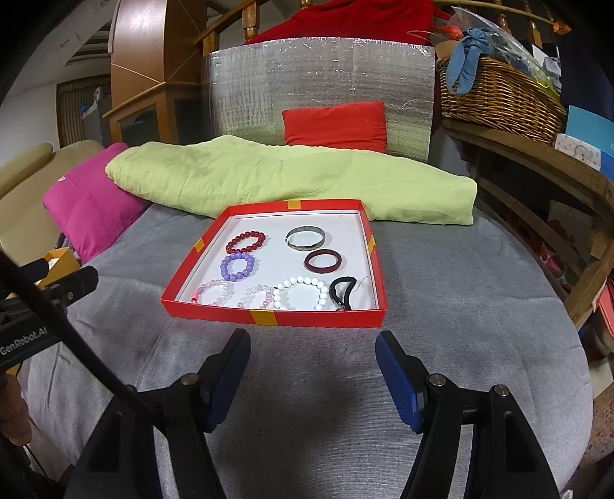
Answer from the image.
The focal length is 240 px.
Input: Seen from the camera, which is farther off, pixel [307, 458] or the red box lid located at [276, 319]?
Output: The red box lid located at [276, 319]
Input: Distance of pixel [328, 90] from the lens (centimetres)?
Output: 75.0 centimetres
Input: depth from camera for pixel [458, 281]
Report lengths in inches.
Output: 11.8 inches
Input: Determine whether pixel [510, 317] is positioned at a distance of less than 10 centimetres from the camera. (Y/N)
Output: N
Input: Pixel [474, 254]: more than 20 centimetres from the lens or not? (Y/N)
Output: Y
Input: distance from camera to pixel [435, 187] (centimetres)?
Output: 39.9 centimetres
